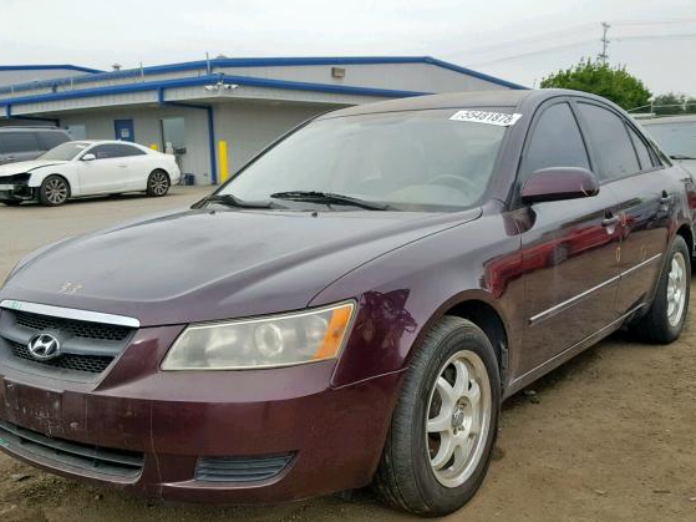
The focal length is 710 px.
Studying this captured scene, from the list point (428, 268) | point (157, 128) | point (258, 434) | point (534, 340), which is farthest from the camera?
point (157, 128)

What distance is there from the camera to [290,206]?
3322mm

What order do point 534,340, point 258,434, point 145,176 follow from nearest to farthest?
point 258,434 → point 534,340 → point 145,176

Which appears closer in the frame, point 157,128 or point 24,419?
point 24,419

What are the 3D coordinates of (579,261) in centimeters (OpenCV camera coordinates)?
(112, 0, 343)

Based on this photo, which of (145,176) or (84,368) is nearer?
(84,368)

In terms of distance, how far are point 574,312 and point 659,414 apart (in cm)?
71

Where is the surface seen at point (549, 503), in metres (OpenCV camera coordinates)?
(0.77, 0.93, 2.71)

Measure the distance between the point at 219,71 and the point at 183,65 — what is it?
1.63 meters

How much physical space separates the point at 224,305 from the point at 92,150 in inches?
590

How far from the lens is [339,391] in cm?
217

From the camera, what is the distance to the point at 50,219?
12493 mm

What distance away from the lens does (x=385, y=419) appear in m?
2.29

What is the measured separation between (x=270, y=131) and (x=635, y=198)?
23.0 meters

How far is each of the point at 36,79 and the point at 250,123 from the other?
1020 inches

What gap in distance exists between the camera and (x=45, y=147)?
17222mm

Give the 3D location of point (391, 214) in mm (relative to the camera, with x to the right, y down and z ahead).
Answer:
(184, -194, 3009)

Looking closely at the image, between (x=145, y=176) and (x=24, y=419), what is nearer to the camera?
(x=24, y=419)

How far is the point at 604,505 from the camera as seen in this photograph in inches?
106

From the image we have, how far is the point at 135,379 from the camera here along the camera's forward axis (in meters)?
2.13

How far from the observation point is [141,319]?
7.18 feet

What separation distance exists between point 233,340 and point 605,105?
10.6 ft

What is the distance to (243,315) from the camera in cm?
217
